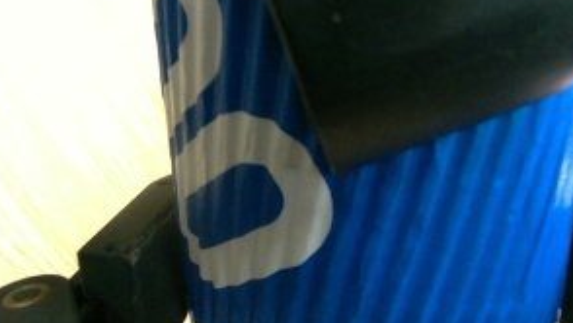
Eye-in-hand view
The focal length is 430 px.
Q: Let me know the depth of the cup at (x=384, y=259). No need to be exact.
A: About 2 inches from the camera.
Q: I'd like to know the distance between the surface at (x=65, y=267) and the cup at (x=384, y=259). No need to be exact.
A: Approximately 5 inches.
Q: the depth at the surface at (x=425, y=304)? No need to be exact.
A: About 2 inches.
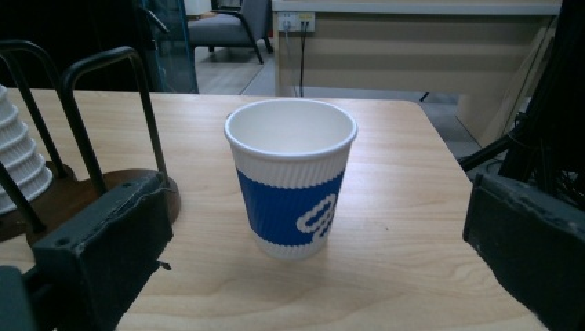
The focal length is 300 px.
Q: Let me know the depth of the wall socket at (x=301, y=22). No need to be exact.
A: About 54 inches from the camera.
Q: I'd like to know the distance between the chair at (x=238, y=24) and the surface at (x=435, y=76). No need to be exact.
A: Approximately 87 inches.
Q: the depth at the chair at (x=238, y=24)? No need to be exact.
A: About 118 inches.
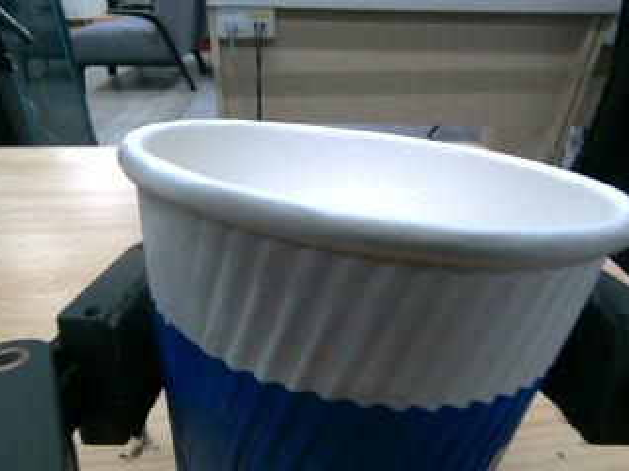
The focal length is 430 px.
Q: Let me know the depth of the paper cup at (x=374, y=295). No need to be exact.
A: About 2 inches from the camera.
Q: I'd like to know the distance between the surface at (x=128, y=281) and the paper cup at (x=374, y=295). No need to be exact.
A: Approximately 2 inches.
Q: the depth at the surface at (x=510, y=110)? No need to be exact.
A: About 58 inches.
